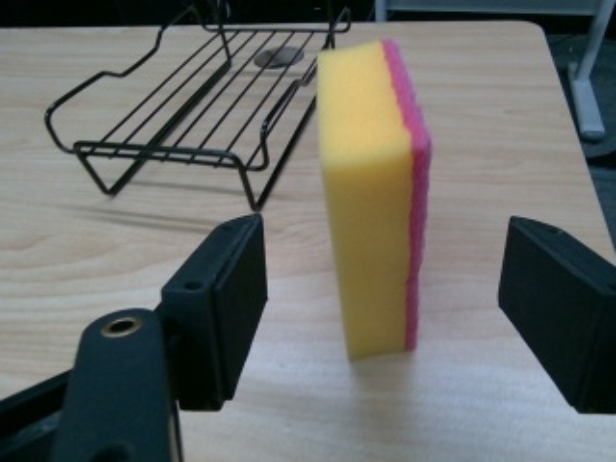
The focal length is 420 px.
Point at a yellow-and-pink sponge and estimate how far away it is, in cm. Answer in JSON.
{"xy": [372, 197], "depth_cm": 11.6}
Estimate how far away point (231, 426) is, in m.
0.17
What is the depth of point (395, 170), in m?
0.11
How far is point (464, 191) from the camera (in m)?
0.25
